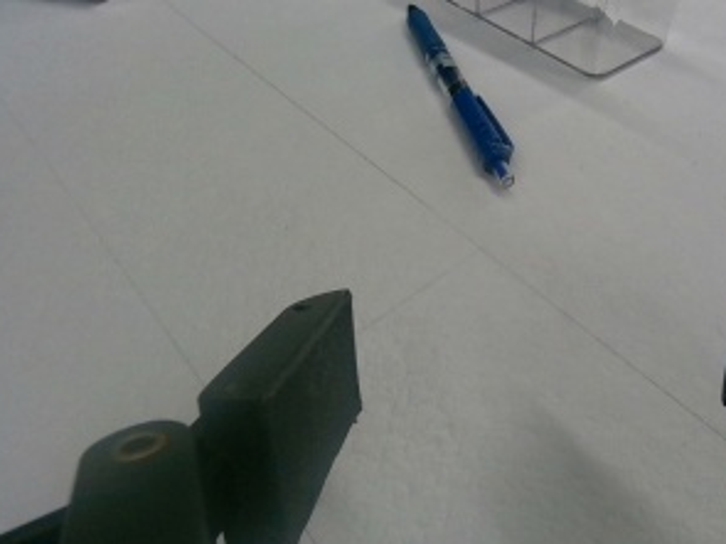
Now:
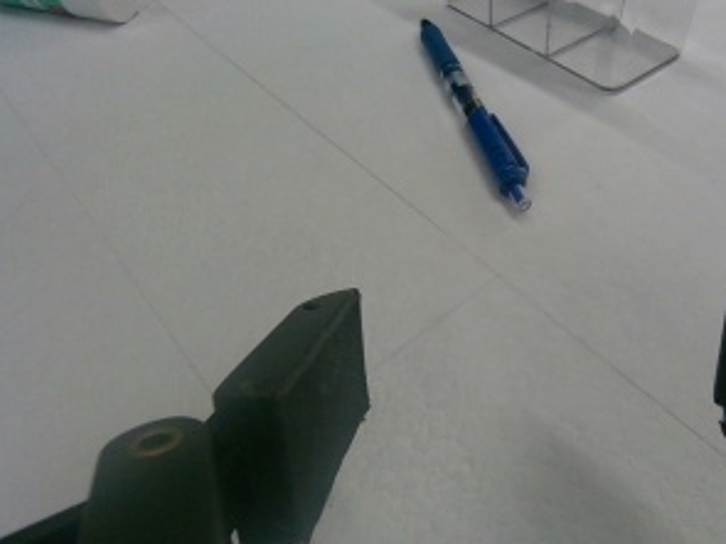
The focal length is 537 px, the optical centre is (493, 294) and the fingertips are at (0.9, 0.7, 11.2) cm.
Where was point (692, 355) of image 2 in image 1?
[675, 327]
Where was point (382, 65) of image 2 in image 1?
[368, 47]
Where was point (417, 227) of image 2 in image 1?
[400, 201]
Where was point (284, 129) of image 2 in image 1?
[267, 105]
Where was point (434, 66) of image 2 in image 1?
[420, 49]
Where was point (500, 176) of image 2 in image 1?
[484, 153]
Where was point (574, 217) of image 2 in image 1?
[558, 195]
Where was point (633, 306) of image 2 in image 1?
[616, 280]
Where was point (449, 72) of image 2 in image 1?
[434, 55]
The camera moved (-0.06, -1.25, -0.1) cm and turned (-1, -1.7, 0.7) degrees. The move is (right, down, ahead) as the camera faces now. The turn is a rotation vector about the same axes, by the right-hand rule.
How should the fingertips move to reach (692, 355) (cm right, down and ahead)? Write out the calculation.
In image 1: (675, 327)
Lens distortion: small
Corrected for the turn = (675, 327) rotated by (1, 1.7, -0.7) degrees = (693, 316)
Shift in y = 316 - 355 = -39 px
Pixels from centre = 316 - 294 = 22 px
Depth = (focal length × move down - pixels from centre × move ahead) / shift = (537 × (-1.25) - 22 × (-0.1)) / (-39) = (-671.25 - (-2.2)) / (-39) = -669.05 / (-39) = 17.2 cm
Right of the camera = (x - centre x) × depth / focal length = (692 - 493) × 17.2 / 537 = 6.4 cm
Down from the camera = (y - centre y) × depth / focal length = (355 - 294) × 17.2 / 537 = 2.0 cm
From the fingertips = (right, down, depth) - fingertips = (6.4, 2.0, 17.2) - (0.9, 0.7, 11.2) = (5.5, 1.3, 6.0) cm
Between the fingers? no
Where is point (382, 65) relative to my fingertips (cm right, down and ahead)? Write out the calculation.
In image 1: (368, 47)
Lens distortion: small
Corrected for the turn = (368, 47) rotated by (1, 1.7, -0.7) degrees = (381, 39)
Shift in y = 39 - 65 = -26 px
Pixels from centre = 39 - 294 = -255 px
Depth = (focal length × move down - pixels from centre × move ahead) / shift = (537 × (-1.25) - (-255) × (-0.1)) / (-26) = (-671.25 - 25.5) / (-26) = -696.75 / (-26) = 26.8 cm
Right of the camera = (x - centre x) × depth / focal length = (382 - 493) × 26.8 / 537 = -5.5 cm
Down from the camera = (y - centre y) × depth / focal length = (65 - 294) × 26.8 / 537 = -11.4 cm
From the fingertips = (right, down, depth) - fingertips = (-5.5, -11.4, 26.8) - (0.9, 0.7, 11.2) = (-6.4, -12.1, 15.6) cm
Between the fingers? no
